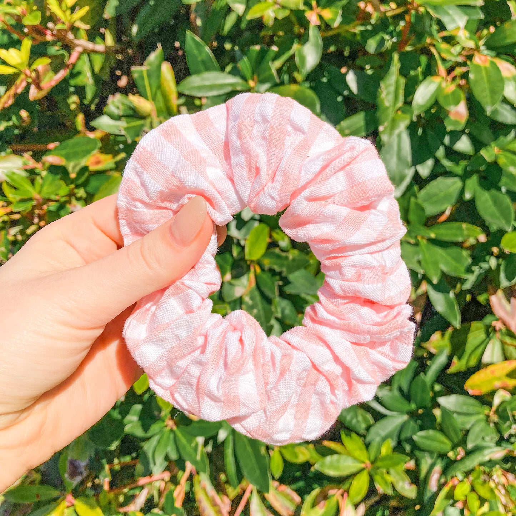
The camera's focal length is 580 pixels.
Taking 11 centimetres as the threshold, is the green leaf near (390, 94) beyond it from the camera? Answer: yes
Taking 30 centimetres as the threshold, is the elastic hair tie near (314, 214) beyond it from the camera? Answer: no
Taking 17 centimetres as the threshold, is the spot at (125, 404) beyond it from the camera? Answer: yes
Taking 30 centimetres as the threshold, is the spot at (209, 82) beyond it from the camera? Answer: no
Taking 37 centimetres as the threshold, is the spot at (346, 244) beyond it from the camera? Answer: no
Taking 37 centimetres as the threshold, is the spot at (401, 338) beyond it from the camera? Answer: no
